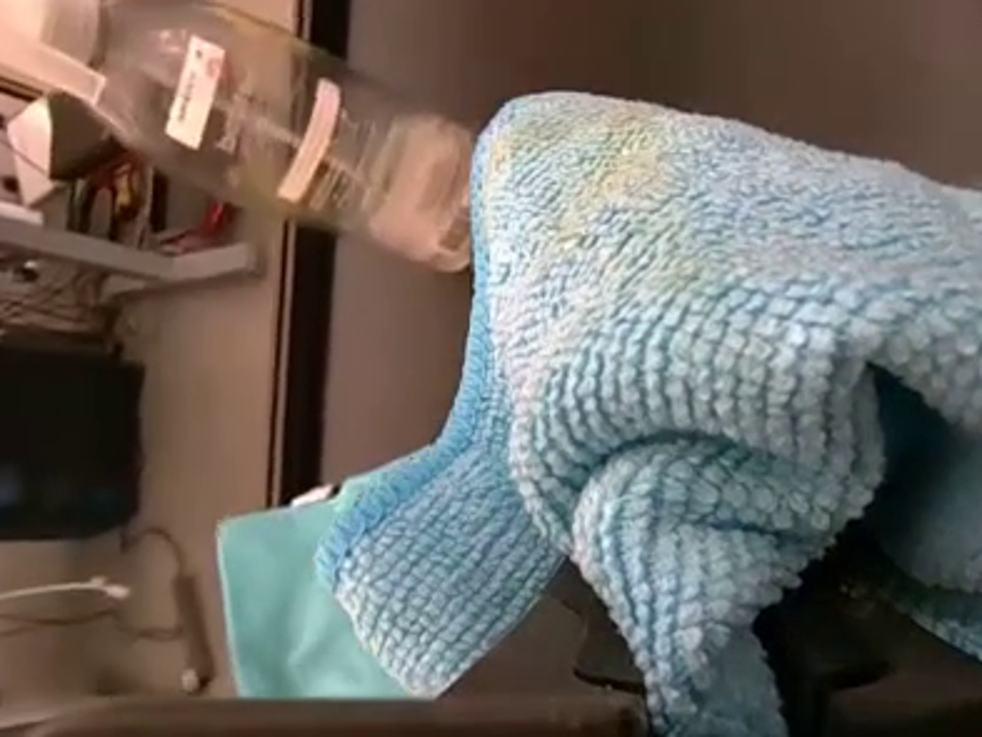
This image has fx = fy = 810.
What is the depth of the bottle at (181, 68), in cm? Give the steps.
Real size ≈ 6.6 cm
Edge pixels: (142, 155), (212, 2)
Size in pixels = √((212 − 142)² + (155 − 2)²) = 168 px
Distance from the camera = focal length × real size ÷ size in pixels = 810 × 6.6 ÷ 168 = 31.8 cm
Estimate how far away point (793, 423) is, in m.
0.070
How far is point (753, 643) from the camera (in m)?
0.068
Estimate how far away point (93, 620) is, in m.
2.289
